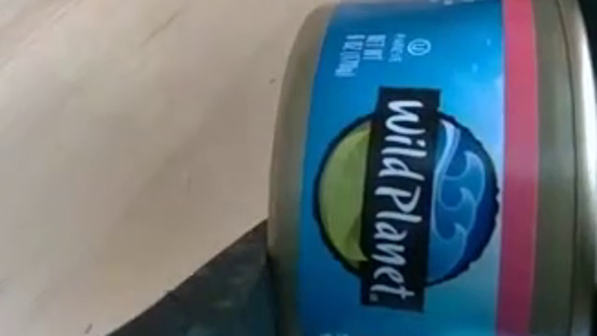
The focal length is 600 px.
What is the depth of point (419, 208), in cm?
8.2
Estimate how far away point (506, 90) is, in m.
0.082
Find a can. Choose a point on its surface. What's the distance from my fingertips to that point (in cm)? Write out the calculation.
Where the fingertips would meet: at (398, 252), depth: about 10.9 cm
Can: at (436, 166), depth: about 8.2 cm
Ahead = object depth - fingertip depth = 8.2 - 10.9 = -2.7 cm
Right of the fingertips: about 0.2 cm
Down from the fingertips: about -1.6 cm
Total distance = sqrt(ahead^2 + right^2 + down^2) = sqrt((-2.7)^2 + 0.2^2 + (-1.6)^2) = 3.1 cm
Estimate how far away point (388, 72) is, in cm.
8.9
